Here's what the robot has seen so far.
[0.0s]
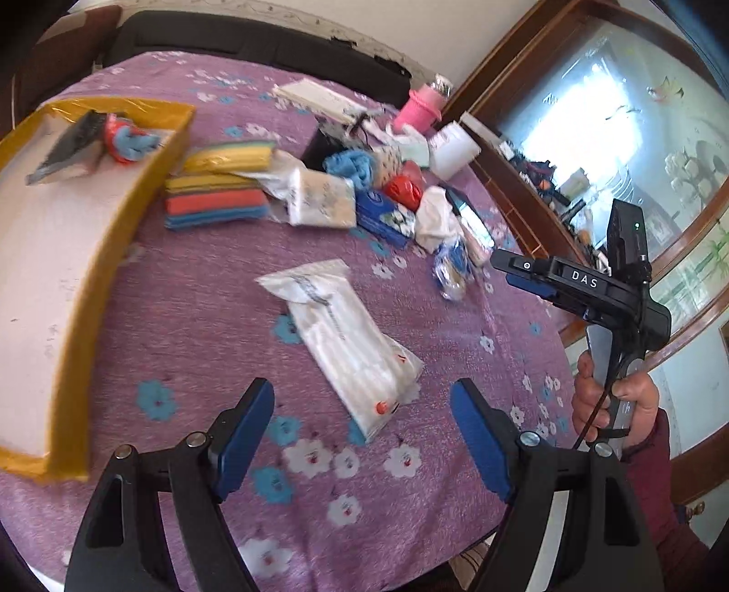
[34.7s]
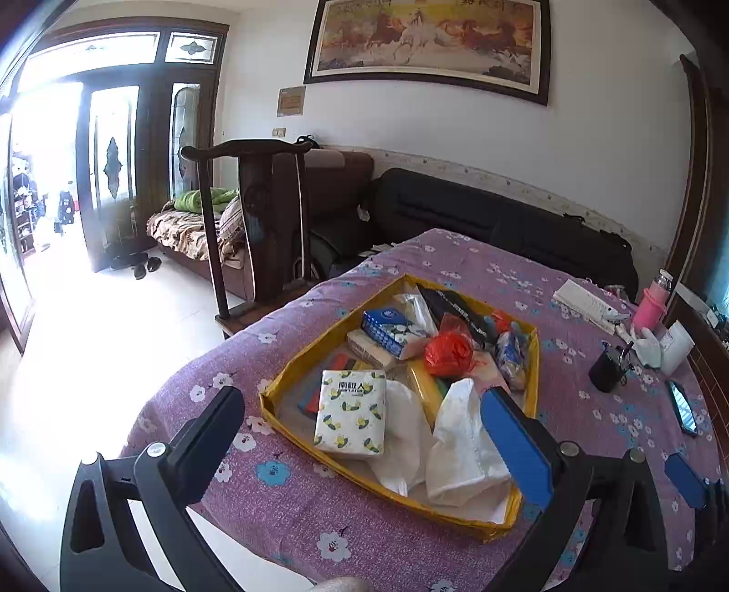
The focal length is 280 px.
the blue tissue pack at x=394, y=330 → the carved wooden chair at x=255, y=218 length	66 centimetres
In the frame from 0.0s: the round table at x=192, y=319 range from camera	14 centimetres
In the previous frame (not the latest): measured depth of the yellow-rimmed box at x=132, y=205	12 centimetres
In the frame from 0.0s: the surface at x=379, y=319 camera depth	22 centimetres
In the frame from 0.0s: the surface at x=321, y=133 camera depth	25 centimetres
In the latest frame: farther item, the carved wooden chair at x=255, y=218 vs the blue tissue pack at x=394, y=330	The carved wooden chair
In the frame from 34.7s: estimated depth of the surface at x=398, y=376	30 centimetres
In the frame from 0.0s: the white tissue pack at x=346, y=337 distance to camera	17 centimetres
